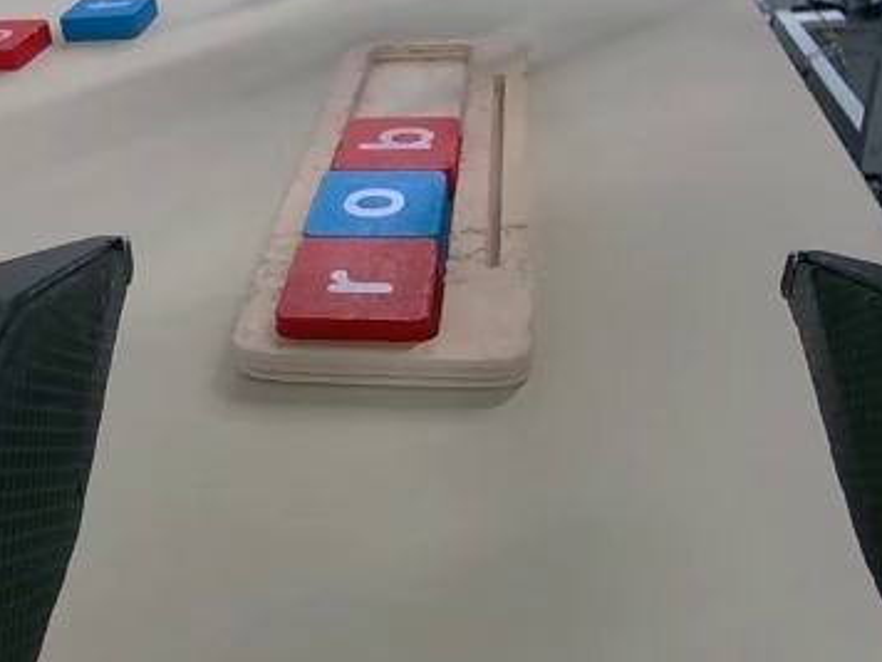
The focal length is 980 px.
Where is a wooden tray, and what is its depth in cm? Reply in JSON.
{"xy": [479, 348], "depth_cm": 19.0}
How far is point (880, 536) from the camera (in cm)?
8.4
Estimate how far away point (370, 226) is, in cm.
22.3
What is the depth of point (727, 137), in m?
0.28
